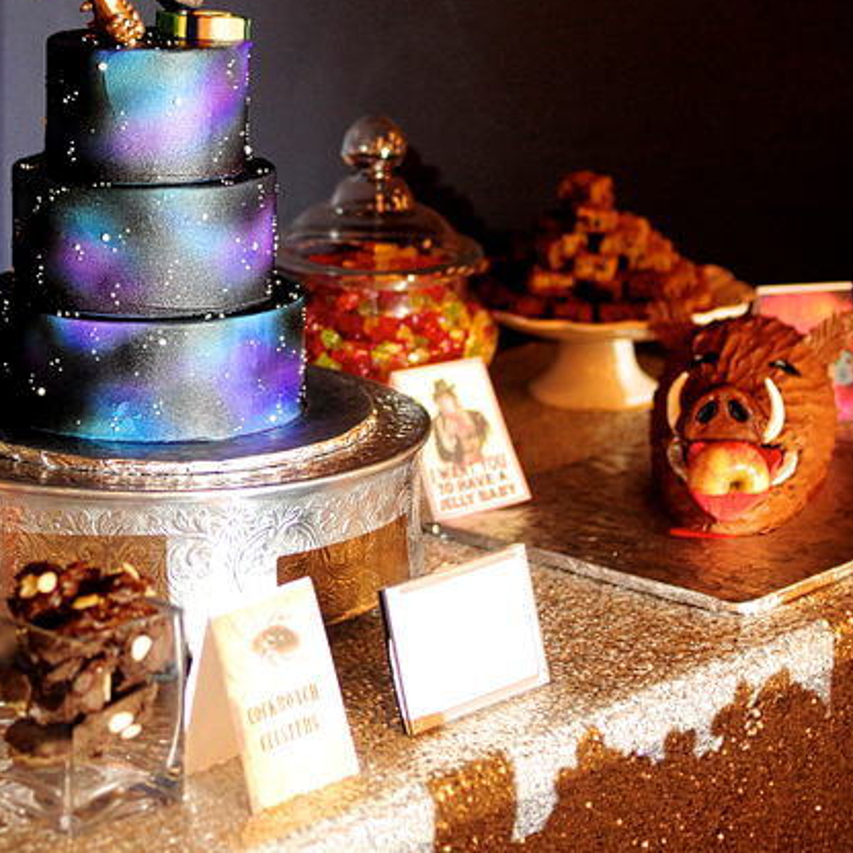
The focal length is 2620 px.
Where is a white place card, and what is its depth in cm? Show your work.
Position in the image: (271, 700)
Endpoints: (263, 599), (279, 800)
Apparent size = √((279 − 263)² + (800 − 599)²) = 202 px
Actual size ≈ 13.5 cm
Depth = focal length × actual size ÷ apparent size = 2620 × 13.5 ÷ 202 = 175.1 cm
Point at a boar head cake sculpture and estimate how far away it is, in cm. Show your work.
Position in the image: (743, 419)
Endpoints: (704, 532), (778, 320)
Apparent size = √((778 − 704)² + (532 − 320)²) = 225 px
Actual size ≈ 18.7 cm
Depth = focal length × actual size ÷ apparent size = 2620 × 18.7 ÷ 225 = 217.8 cm
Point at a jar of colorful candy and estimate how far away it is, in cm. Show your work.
Position in the image: (384, 269)
Endpoints: (343, 138), (415, 366)
Apparent size = √((415 − 343)² + (366 − 138)²) = 239 px
Actual size ≈ 22.3 cm
Depth = focal length × actual size ÷ apparent size = 2620 × 22.3 ÷ 239 = 244.5 cm
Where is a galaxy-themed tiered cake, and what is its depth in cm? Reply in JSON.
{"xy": [142, 228], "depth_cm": 190.6}
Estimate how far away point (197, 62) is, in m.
1.911
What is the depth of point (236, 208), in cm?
193.0
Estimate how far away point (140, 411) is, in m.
1.911
